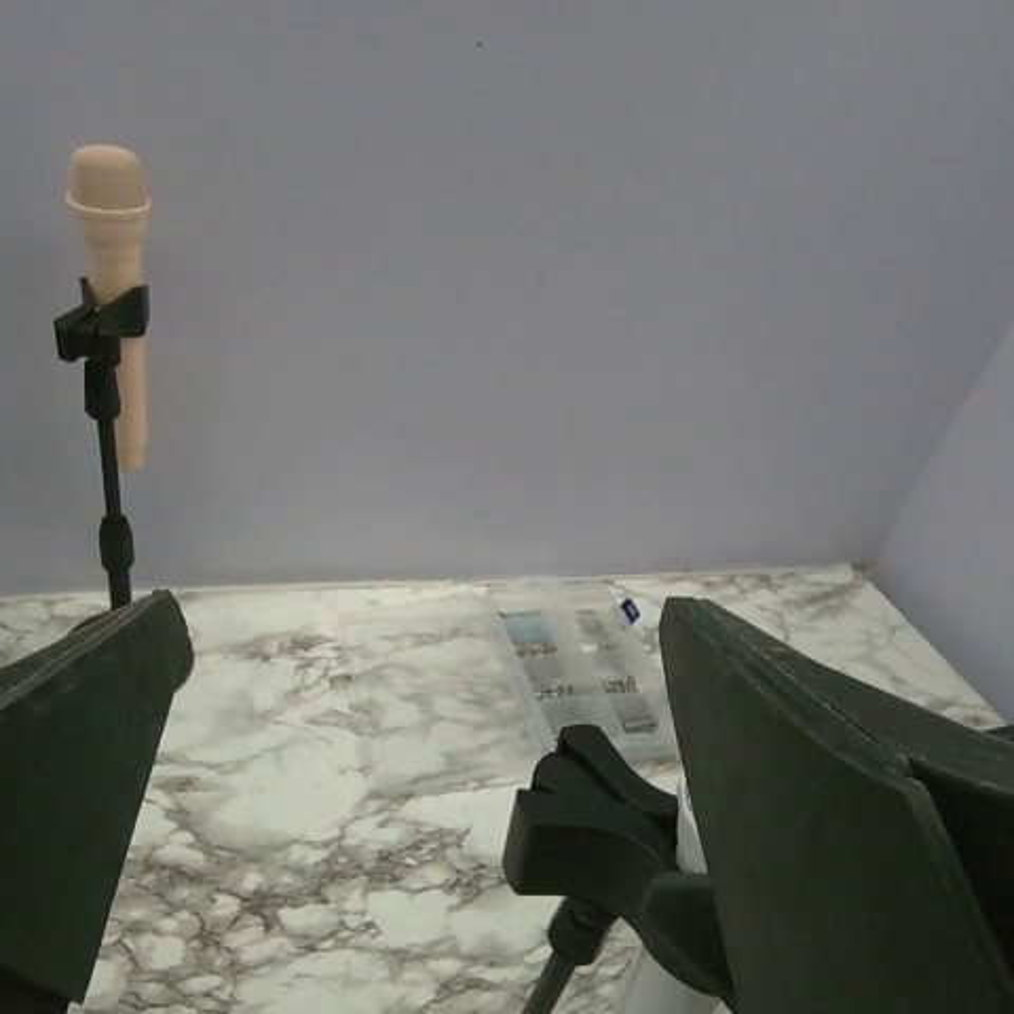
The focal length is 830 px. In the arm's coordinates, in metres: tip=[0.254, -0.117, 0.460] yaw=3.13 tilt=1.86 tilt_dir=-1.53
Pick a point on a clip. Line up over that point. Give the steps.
Clip: pixel (594, 835)
Going straight down, the gripper lands: below the image
Error right in the image ≈ 0.072 m
Error up in the image ≈ 0.053 m
Image right, in the arm's axes = (cos(yaw), sin(yaw)) = (cos(3.13), sin(3.13)) = (-1.000, 0.012)
Image up, in the arm's axes = (-sin(yaw), cos(yaw)) = (-0.012, -1.000)
Move = error right × image right + error up × image up = 0.072 × (-1.000, 0.012) + 0.053 × (-0.012, -1.000) = (-0.073, -0.052) m
Target = tip + move = (0.254, -0.117) + (-0.073, -0.052) = (0.181, -0.169) m
Length of the move = √((-0.073)² + (-0.052)²) = 0.090 m
Lined up to begin with (within 0.02 m)? 0.090 ≥ 0.02, so no
